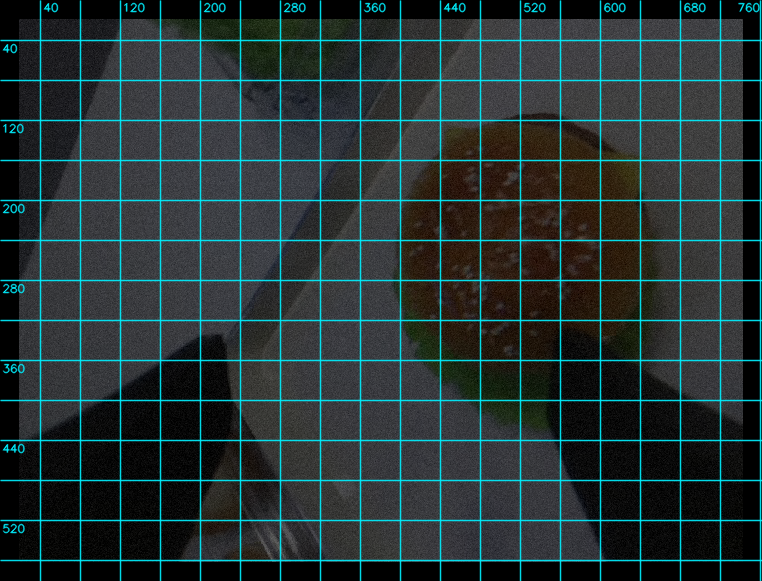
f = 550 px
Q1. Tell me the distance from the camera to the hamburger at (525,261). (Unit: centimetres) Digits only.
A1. 17.6

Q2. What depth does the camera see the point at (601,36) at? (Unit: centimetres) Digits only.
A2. 23.8

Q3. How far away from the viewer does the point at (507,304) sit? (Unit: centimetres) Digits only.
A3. 18.1

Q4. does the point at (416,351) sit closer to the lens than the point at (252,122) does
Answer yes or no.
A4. yes

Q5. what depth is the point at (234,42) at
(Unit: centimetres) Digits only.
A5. 26.0

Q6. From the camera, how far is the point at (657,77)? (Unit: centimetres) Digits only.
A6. 22.4

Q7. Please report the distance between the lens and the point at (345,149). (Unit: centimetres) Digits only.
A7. 29.3

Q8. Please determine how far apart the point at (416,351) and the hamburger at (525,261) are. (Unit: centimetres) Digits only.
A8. 10.9

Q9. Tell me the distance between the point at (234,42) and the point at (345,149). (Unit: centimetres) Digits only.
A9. 7.3

